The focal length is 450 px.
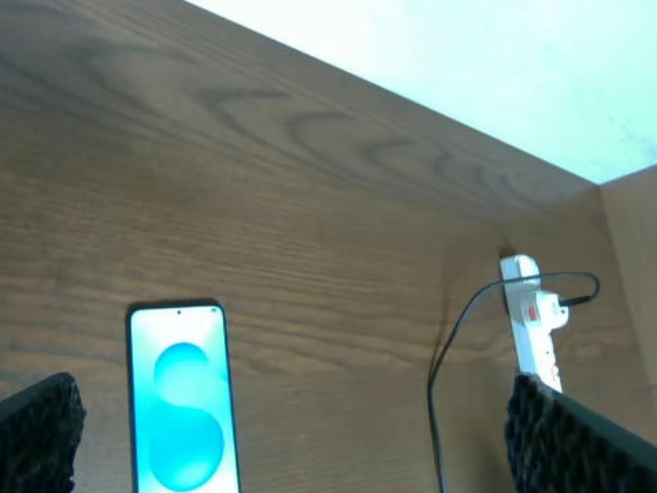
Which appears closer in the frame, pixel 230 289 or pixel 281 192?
pixel 230 289

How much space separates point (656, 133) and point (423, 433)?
677 millimetres

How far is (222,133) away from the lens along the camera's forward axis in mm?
409

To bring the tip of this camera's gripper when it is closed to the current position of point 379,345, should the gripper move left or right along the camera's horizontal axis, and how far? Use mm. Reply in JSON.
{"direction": "right", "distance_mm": 59}

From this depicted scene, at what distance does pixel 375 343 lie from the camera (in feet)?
1.510

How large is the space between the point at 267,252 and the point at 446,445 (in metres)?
0.291

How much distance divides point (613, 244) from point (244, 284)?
870 millimetres

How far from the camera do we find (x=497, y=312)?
61.5cm

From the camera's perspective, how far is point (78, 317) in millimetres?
294

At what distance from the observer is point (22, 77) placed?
1.017 ft

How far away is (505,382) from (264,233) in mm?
386

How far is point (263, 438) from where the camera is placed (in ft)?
1.168

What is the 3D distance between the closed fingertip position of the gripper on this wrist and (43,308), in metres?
0.261

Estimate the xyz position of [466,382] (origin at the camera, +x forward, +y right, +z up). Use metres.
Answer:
(0.534, 0.162, -0.161)

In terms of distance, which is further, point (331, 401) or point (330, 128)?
point (330, 128)

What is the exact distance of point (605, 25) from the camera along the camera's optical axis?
20.41 inches

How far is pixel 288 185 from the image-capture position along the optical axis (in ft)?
1.449

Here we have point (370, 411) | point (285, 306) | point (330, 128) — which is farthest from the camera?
point (330, 128)

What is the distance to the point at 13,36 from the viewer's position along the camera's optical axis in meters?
0.313

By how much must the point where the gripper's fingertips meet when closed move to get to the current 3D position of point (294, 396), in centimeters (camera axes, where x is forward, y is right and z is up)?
(28.9, -2.3, -9.6)

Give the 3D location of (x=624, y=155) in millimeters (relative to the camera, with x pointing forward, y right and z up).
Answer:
(856, 552, 170)

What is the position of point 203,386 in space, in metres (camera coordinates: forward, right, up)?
(0.327, -0.094, -0.105)

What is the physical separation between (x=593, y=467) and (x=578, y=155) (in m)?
0.892

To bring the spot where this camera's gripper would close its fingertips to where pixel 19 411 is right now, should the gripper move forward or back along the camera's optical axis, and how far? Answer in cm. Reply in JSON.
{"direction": "back", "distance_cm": 2.1}

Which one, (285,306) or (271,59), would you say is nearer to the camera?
(285,306)

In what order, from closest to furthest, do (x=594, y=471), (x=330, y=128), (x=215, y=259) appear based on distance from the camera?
(x=594, y=471) → (x=215, y=259) → (x=330, y=128)

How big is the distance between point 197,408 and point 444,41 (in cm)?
46.4
